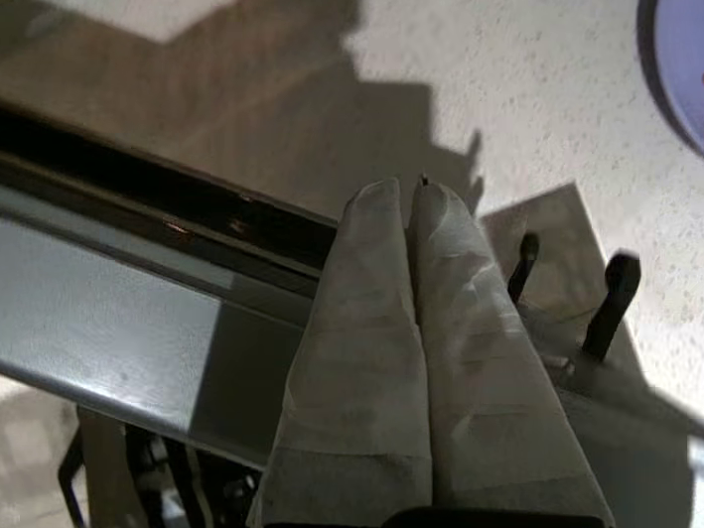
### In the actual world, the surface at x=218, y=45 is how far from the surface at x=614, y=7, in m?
0.231 metres

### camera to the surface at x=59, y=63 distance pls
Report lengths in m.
0.373 metres

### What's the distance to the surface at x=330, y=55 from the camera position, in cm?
37.4 centimetres

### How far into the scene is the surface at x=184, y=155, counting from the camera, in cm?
38.5 centimetres

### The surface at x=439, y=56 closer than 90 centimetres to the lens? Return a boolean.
true

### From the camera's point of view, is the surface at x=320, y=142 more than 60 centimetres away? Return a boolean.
false

